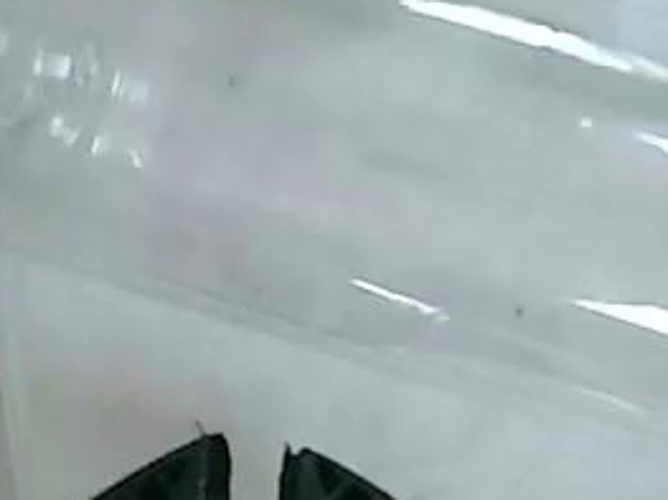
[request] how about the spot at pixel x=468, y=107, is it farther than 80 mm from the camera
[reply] yes
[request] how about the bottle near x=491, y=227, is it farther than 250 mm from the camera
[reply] no
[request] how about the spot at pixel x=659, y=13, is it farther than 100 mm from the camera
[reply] yes
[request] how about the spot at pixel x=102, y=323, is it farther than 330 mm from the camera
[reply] no
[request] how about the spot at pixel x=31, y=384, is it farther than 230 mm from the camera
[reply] no
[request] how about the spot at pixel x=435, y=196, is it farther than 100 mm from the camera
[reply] yes
